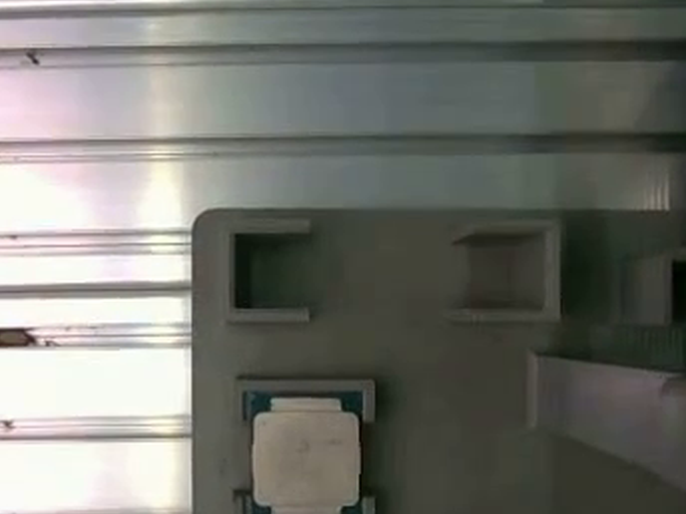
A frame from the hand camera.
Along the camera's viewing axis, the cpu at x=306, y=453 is 31 centimeters out.
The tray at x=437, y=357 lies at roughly 33 centimeters from the camera.
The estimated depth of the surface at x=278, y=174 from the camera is 34 centimeters.
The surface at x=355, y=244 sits 33 centimeters from the camera.
